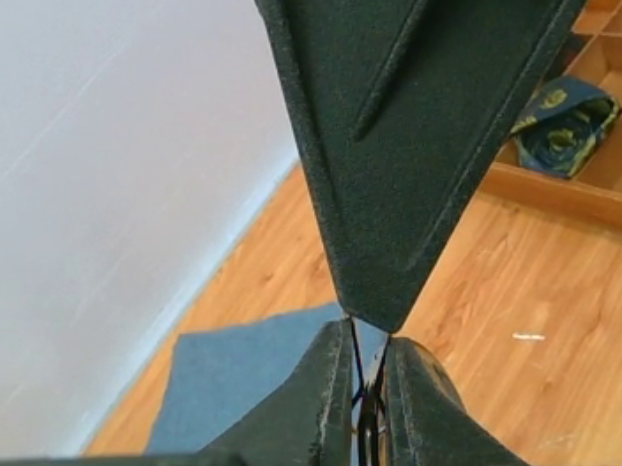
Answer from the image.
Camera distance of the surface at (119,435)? roughly 733 mm
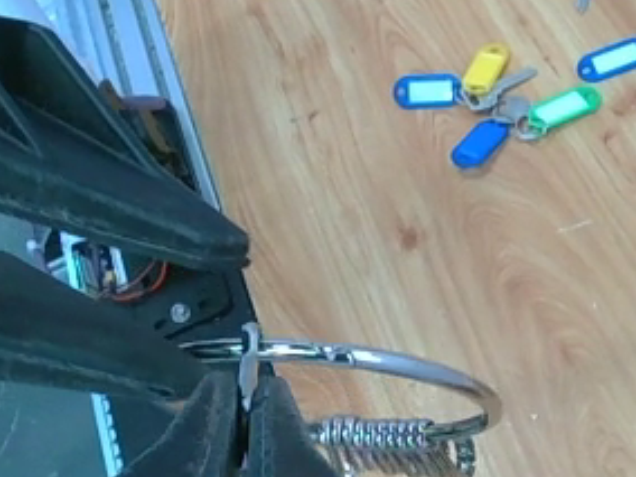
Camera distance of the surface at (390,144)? roughly 621 mm
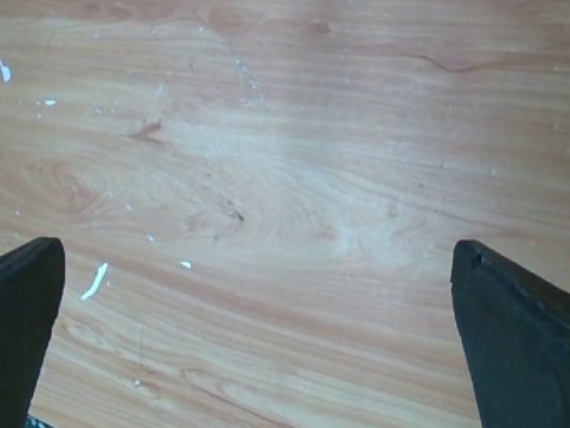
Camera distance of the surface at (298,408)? roughly 325 mm
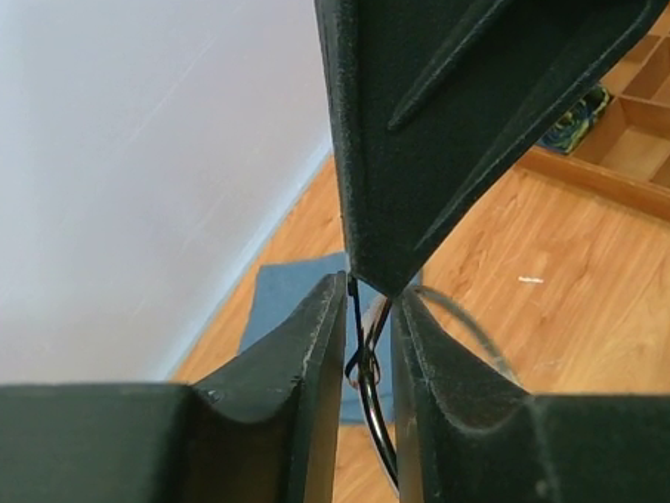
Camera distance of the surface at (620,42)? roughly 106 mm
